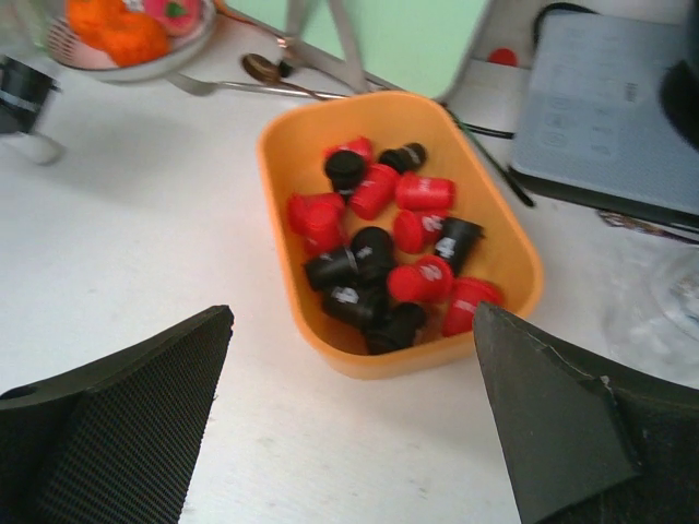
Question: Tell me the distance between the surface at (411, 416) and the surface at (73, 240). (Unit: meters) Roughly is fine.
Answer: 0.33

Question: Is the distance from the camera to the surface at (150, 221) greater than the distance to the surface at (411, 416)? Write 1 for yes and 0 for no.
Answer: 1

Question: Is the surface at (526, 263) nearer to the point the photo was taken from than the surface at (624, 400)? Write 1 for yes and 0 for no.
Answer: 0

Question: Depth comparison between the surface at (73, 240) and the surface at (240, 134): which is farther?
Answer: surface at (240, 134)

